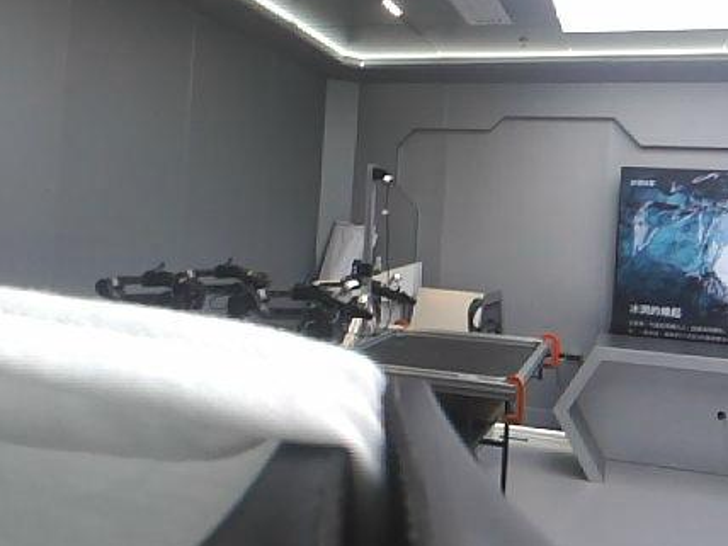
the point at (431, 364) → the point at (431, 182) length (centimeters) ... 294
sensor-to-point at (507, 164) distance (centimeters) ... 597
camera-nearest of the point at (431, 364) and the point at (545, 283) ... point at (431, 364)
depth reading for the point at (473, 102) (centimeters) ... 612
real distance the point at (545, 283) to the point at (703, 427) (centimeters) ... 135
viewer distance to the point at (339, 153) (centimeters) ... 664
the point at (507, 164) → the point at (473, 102) length (centimeters) ... 54
the point at (703, 427) camera depth (centimeters) ... 494
